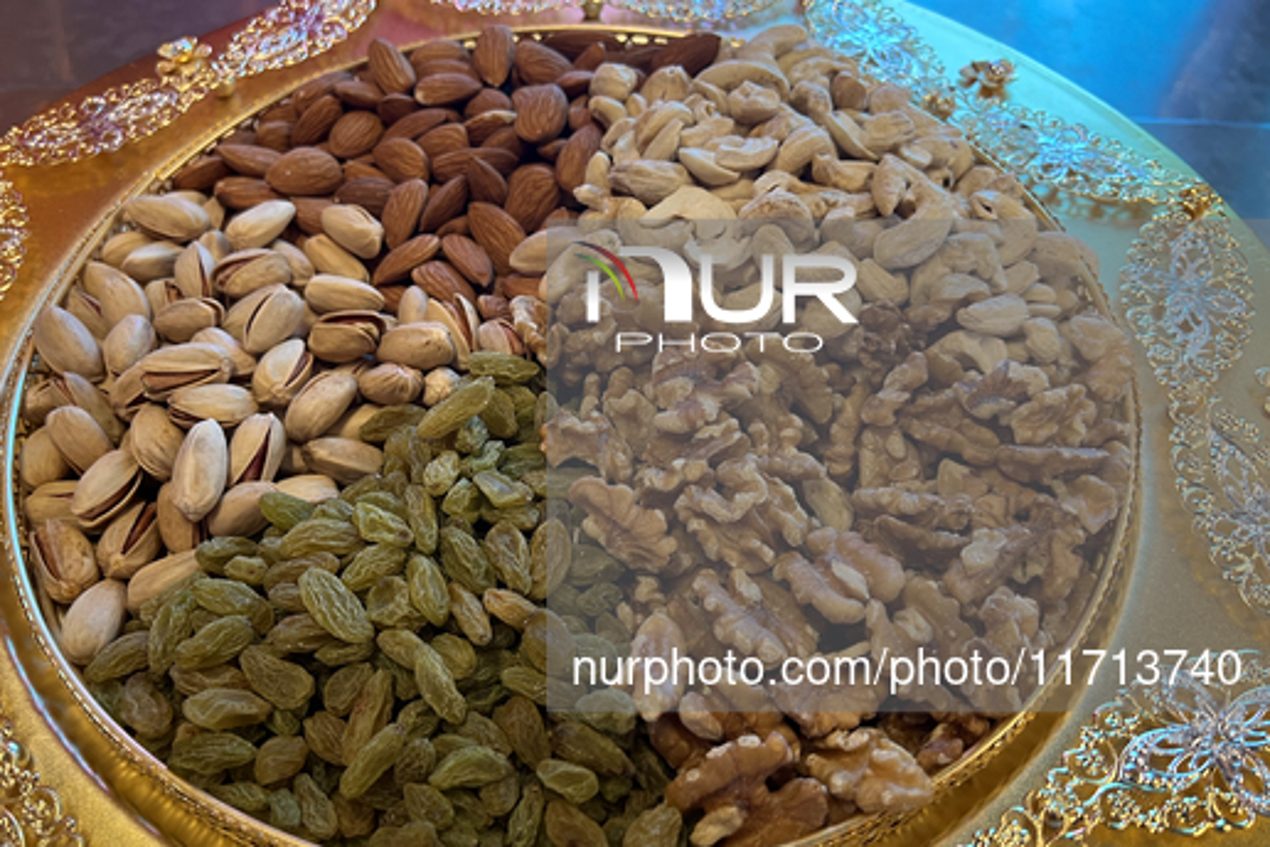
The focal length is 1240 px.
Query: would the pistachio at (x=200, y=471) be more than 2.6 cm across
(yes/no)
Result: No
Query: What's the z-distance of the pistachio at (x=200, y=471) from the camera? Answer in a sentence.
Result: The pistachio at (x=200, y=471) is at a depth of 27.0 cm.
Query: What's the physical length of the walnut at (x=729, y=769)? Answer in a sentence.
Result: At full length, the walnut at (x=729, y=769) measures close to 2.5 cm.
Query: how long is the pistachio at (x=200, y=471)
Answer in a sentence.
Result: Lengthwise, the pistachio at (x=200, y=471) comes in at around 2.2 cm.
